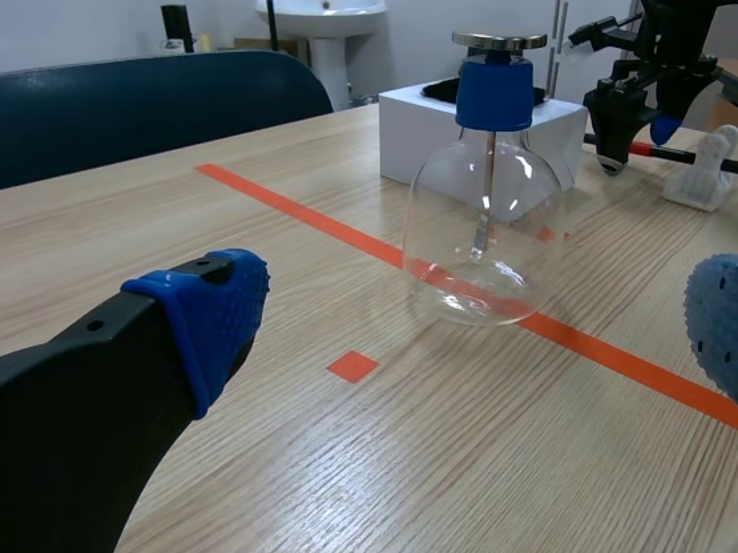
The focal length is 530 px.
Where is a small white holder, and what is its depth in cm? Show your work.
Position in the image: (701, 185)
Edges: (688, 205), (728, 125)
Span in pixels = √((728 − 688)² + (205 − 125)²) = 89 px
Real span ≈ 7.7 cm
Distance from the camera = focal length × real span ÷ span in pixels = 530 × 7.7 ÷ 89 = 45.9 cm
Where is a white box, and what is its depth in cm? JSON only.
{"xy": [419, 125], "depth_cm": 45.2}
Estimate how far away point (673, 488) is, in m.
0.215
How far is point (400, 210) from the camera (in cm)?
44.4
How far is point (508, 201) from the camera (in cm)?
27.0
